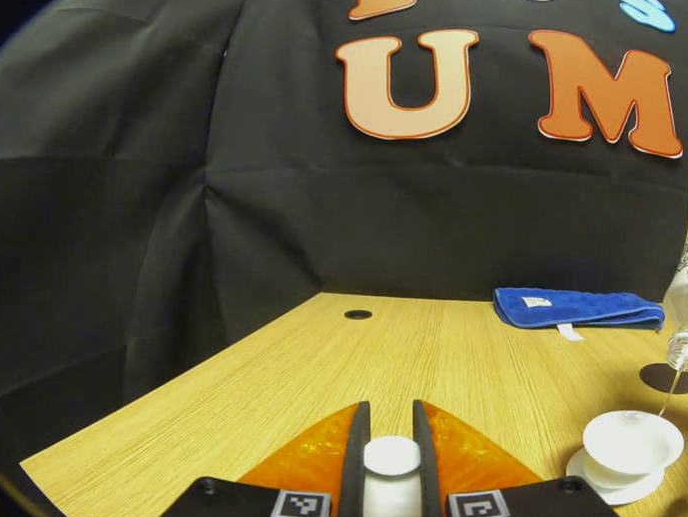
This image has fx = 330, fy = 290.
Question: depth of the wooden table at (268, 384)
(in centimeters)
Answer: 35.1 centimeters

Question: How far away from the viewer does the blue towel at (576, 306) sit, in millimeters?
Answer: 492 millimeters

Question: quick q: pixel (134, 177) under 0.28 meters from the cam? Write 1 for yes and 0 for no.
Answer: 0

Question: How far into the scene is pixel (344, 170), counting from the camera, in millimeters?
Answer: 676 millimeters

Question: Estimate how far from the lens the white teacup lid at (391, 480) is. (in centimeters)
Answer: 8.3 centimeters

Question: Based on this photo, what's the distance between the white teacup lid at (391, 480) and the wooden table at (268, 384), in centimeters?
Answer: 30.1 centimeters

